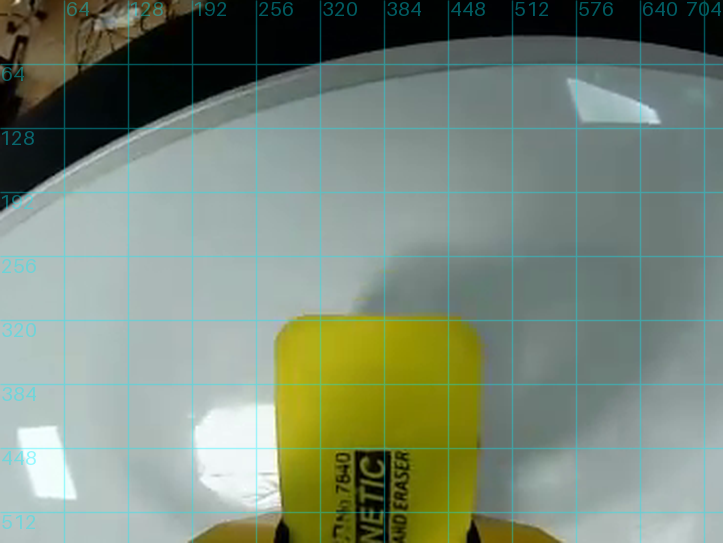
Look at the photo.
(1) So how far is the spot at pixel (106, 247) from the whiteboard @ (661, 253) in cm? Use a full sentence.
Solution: The distance of the spot at pixel (106, 247) from the whiteboard @ (661, 253) is about 24.1 centimetres.
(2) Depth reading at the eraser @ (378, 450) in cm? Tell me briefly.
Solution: From the lens, the eraser @ (378, 450) is about 8.2 centimetres away.
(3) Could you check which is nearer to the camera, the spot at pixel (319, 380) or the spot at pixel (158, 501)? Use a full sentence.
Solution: Of the spot at pixel (319, 380) and the spot at pixel (158, 501), nearest the camera position is the spot at pixel (319, 380).
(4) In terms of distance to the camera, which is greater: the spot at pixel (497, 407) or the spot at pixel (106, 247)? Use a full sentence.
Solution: In this photo, of the spot at pixel (497, 407) and the spot at pixel (106, 247), the more distant one is the spot at pixel (106, 247).
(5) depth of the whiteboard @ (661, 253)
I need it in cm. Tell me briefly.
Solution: The whiteboard @ (661, 253) appears at a camera distance of 13.6 centimetres.
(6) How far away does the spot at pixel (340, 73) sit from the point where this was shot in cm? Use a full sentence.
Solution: The camera sees the spot at pixel (340, 73) at a depth of 16.0 centimetres.
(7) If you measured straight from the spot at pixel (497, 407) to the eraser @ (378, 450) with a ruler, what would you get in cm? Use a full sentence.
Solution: The distance from the spot at pixel (497, 407) to the eraser @ (378, 450) is 7.3 centimetres.
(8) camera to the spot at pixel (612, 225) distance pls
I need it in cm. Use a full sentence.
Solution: The spot at pixel (612, 225) has a depth from the camera of 14.0 centimetres.
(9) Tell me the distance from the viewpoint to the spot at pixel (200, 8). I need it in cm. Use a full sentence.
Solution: In this image, the depth of the spot at pixel (200, 8) is roughly 17.8 centimetres.
